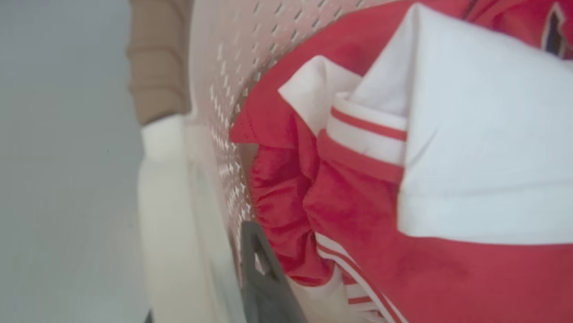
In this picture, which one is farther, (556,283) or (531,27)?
(531,27)

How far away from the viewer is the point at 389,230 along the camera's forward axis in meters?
0.137

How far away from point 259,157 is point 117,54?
0.104 meters

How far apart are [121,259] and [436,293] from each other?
6.53 inches

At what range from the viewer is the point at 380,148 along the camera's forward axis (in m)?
0.127

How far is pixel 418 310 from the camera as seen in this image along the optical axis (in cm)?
13.5

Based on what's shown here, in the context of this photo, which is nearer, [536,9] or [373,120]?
[373,120]

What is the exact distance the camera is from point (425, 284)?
0.437 ft

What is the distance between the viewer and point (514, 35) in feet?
0.565

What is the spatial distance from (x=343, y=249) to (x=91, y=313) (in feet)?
0.522

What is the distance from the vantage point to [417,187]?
12.1 centimetres

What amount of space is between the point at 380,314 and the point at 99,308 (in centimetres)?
16.9

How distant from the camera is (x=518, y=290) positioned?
0.424 ft

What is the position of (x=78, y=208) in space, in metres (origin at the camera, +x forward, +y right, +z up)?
(0.181, -0.125, -0.028)

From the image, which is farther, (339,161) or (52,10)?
(52,10)

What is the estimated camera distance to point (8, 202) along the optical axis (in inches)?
6.78

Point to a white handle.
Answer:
(166, 220)

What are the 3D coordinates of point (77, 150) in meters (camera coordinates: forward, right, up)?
(0.179, -0.123, 0.007)
